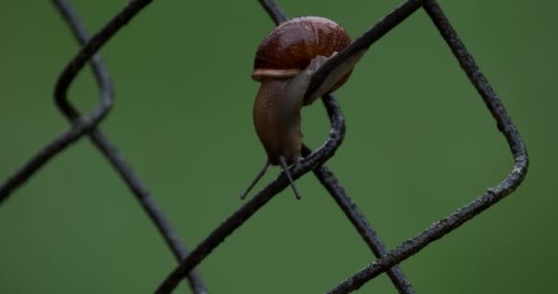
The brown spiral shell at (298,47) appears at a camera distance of twenty-six centimetres.
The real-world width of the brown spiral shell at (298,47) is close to two centimetres.
